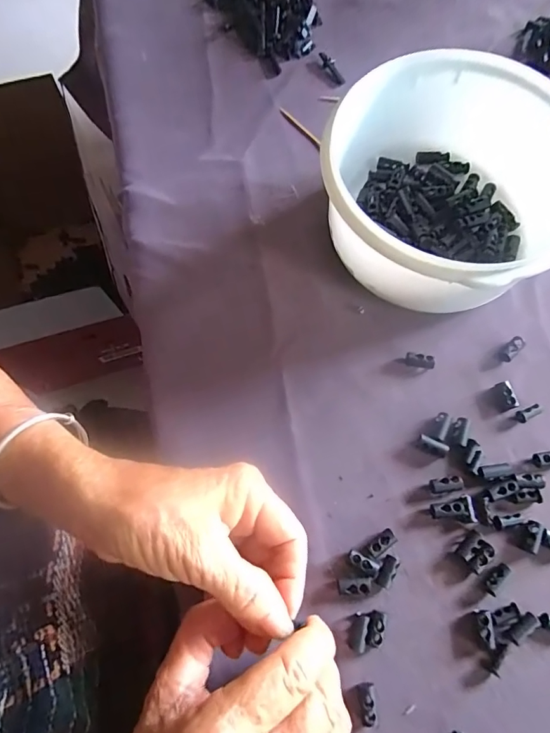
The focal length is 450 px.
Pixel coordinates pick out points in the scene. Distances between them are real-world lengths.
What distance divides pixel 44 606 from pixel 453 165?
40.5cm

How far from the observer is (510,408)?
0.935 ft

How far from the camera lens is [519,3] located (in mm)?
397

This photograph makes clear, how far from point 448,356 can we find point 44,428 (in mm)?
249

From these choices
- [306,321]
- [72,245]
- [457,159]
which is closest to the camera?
[306,321]

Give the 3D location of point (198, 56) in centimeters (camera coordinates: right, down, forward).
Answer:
(-6.4, -26.0, 38.1)

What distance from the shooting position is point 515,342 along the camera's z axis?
0.971ft

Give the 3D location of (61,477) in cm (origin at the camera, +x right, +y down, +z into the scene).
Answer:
(-9.9, 5.2, 20.9)

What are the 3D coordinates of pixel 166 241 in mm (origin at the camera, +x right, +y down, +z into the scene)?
(-79, -91, 332)

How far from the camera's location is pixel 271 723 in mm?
167

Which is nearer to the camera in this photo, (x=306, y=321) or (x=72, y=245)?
(x=306, y=321)

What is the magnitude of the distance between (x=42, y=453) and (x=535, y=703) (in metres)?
0.289

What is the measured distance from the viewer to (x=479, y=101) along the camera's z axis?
303mm

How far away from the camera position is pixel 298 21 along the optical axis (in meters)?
0.386

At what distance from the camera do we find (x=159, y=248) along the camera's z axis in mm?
331

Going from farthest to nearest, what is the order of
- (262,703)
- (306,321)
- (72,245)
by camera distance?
(72,245) → (306,321) → (262,703)

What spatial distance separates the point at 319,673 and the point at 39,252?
93.9 centimetres

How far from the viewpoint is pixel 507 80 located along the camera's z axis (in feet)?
0.934

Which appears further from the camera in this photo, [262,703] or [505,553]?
[505,553]

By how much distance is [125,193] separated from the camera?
346 mm

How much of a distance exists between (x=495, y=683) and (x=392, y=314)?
224 millimetres

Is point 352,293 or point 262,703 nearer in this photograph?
point 262,703
